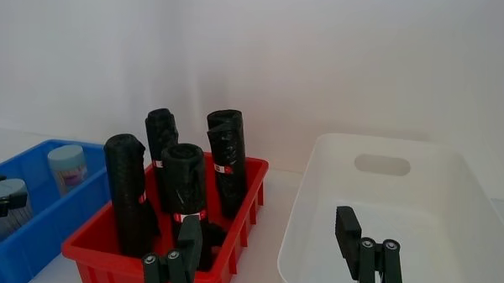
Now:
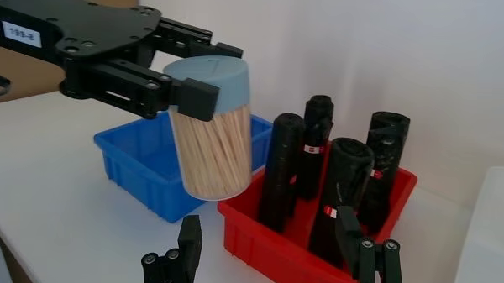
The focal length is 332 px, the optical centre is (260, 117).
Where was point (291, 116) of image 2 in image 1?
[122, 137]
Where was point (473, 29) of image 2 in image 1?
[279, 23]
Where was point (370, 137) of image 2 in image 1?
[209, 137]
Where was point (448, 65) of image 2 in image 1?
[269, 56]
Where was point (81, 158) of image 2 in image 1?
out of view
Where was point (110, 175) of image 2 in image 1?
out of view
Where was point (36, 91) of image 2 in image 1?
out of view
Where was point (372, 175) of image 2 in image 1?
[223, 171]
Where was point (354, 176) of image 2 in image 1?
[188, 178]
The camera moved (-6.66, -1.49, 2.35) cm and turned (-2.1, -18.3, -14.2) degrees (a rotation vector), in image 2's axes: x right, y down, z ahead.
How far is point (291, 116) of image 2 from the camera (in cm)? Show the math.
Same point in image 1: (122, 137)
Lens distortion: small
Without the rotation = (122, 137) rotated by (2.1, 18.3, 14.2) degrees = (235, 104)
Disparity in x = 235 - 291 = -56 px
Pixels from centre = 235 - 260 = -25 px
Depth = (focal length * move right - pixels from centre * move ahead) / disparity = (332 * (-6.66) - (-25) * 2.35) / (-56) = (-2211.12 - (-58.75)) / (-56) = -2152.37 / (-56) = 38.4 cm
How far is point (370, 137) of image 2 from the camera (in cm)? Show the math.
Same point in image 1: (209, 137)
Lens distortion: small
Without the rotation = (209, 137) rotated by (2.1, 18.3, 14.2) degrees = (313, 125)
Disparity in x = 313 - 370 = -57 px
Pixels from centre = 313 - 260 = 53 px
Depth = (focal length * move right - pixels from centre * move ahead) / disparity = (332 * (-6.66) - 53 * 2.35) / (-57) = (-2211.12 - 124.55) / (-57) = -2335.67 / (-57) = 41.0 cm
